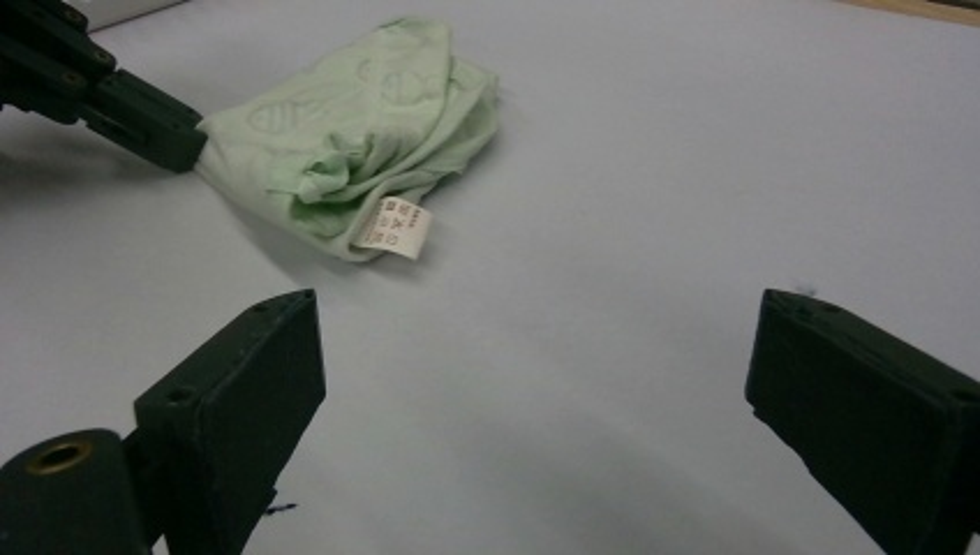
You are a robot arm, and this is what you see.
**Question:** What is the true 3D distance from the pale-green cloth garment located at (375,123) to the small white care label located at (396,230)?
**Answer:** 5.3 cm

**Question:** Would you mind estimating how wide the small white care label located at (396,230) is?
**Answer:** 2.1 cm

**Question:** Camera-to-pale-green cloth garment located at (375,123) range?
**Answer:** 20.1 cm

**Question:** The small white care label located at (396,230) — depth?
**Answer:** 17.6 cm

